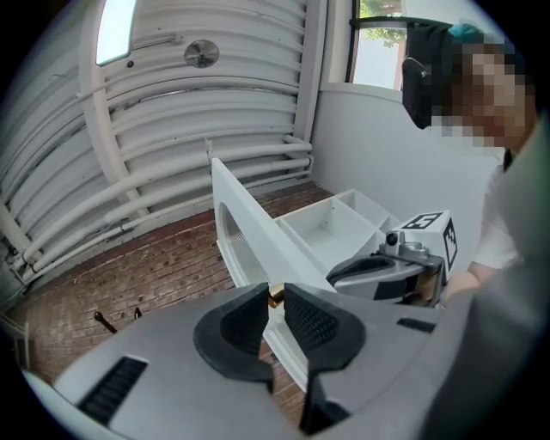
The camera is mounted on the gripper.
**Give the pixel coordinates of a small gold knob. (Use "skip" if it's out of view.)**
(x=275, y=298)

